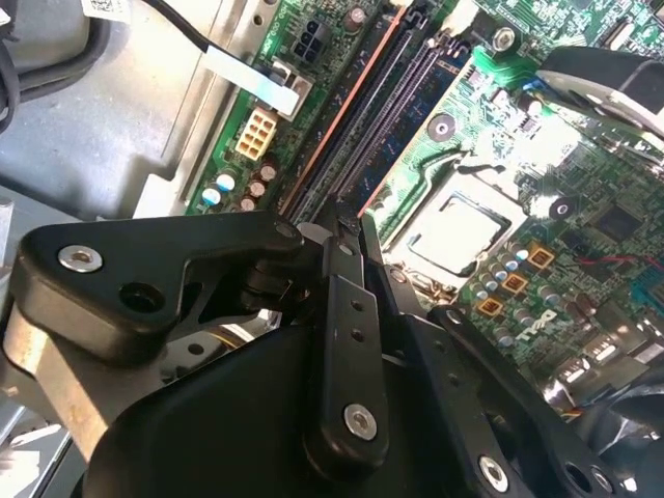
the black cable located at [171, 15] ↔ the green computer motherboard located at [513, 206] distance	16 centimeters
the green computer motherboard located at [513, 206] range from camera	19 centimeters
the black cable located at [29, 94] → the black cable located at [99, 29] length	4 centimeters
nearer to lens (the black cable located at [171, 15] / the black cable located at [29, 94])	the black cable located at [171, 15]
